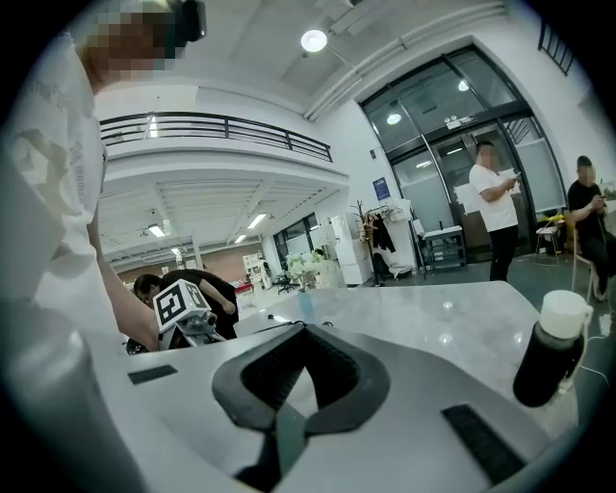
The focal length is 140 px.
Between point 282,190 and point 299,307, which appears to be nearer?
point 299,307

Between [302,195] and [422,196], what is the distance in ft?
8.100

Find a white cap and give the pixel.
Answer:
[562, 315]

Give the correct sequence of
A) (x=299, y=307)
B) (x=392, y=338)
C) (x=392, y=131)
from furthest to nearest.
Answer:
1. (x=392, y=131)
2. (x=299, y=307)
3. (x=392, y=338)

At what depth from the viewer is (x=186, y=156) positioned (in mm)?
1254

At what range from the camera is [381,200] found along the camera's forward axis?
8.100ft

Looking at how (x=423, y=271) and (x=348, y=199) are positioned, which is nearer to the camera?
(x=423, y=271)

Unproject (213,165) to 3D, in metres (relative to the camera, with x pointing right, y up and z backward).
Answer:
(-1.168, 1.030, -1.458)

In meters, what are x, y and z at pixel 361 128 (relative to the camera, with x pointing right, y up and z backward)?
(1.096, 2.489, -2.408)

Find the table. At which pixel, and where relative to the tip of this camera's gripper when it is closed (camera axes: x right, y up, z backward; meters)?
(434, 309), offset (0.397, -0.135, -0.241)

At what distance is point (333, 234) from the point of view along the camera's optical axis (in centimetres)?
306.0

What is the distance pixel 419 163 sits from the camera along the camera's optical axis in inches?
80.35

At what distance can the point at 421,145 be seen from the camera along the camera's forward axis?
6.146 feet

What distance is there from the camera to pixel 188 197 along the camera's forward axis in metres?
1.940

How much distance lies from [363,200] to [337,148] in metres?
1.372

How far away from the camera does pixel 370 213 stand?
2.478m

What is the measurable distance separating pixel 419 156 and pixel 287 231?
3493 mm

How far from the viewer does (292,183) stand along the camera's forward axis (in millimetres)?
2631

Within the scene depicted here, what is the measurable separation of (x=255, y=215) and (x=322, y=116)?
3015 mm
